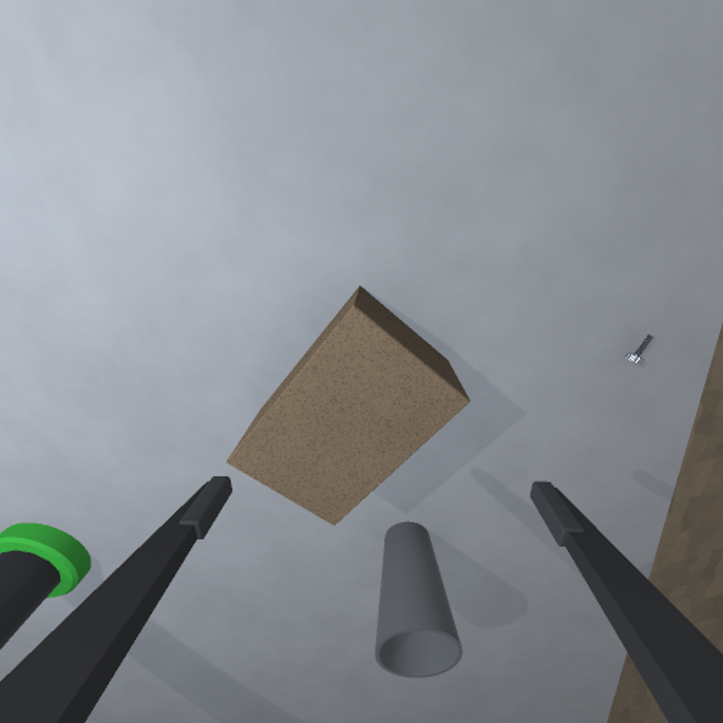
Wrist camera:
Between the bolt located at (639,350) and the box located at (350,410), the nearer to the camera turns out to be the box.
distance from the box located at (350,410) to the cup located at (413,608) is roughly 0.166 metres
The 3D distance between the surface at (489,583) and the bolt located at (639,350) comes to 0.286 metres.
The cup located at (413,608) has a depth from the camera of 0.233 metres.
